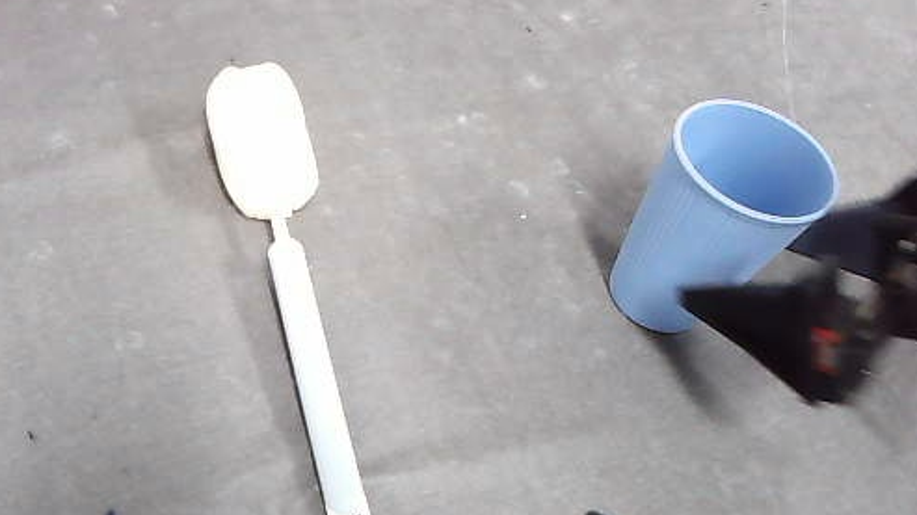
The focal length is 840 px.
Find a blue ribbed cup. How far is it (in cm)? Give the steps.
Position in the image: (741, 181)
Opposite edges: (663, 162), (757, 270)
Apparent size = √((757 − 663)² + (270 − 162)²) = 143 px
True size ≈ 7.2 cm
Distance = focal length × true size / apparent size = 840 × 7.2 / 143 = 42.3 cm
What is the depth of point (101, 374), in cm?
40.9
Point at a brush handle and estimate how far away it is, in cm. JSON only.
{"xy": [328, 432], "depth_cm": 39.5}
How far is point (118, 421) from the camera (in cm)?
39.6
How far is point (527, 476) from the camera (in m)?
0.41
